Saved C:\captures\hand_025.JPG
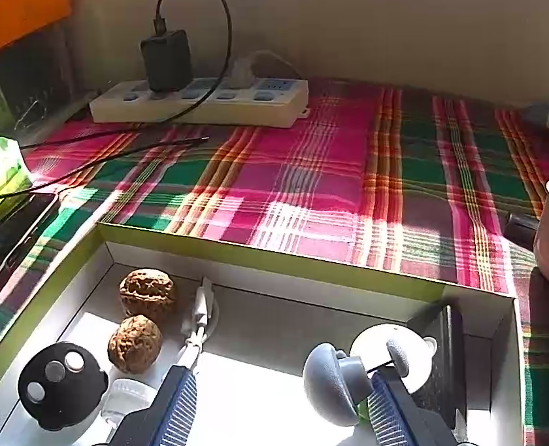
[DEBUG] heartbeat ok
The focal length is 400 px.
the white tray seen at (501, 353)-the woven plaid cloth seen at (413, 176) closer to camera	The white tray.
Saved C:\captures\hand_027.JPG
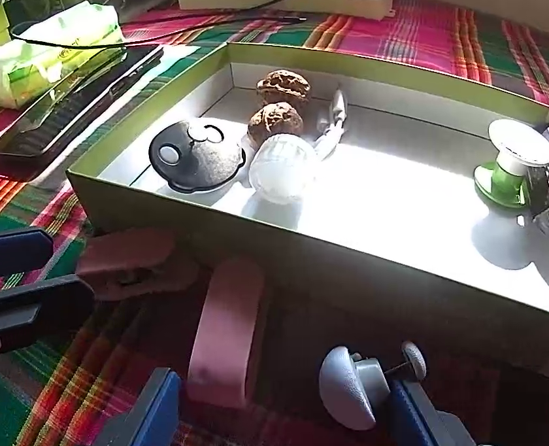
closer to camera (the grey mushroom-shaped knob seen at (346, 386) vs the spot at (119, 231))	The grey mushroom-shaped knob seen at (346, 386).
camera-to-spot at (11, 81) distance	28 cm.
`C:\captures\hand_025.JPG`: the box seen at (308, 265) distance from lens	20 cm.
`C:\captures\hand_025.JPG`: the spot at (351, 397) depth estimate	10 cm.
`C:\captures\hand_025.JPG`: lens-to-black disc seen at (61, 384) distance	16 cm.
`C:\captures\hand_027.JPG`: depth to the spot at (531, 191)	17 cm.
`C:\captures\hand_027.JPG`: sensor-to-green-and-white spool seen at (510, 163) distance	17 cm.
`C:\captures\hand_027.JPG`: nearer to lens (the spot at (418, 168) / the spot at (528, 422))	The spot at (528, 422).
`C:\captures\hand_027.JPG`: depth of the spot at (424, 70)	21 cm.
